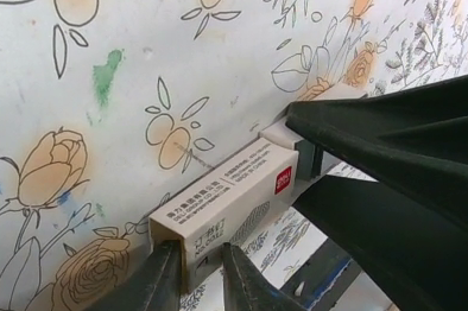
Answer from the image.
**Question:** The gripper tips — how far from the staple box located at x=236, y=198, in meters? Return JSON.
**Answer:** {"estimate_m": 0.021}

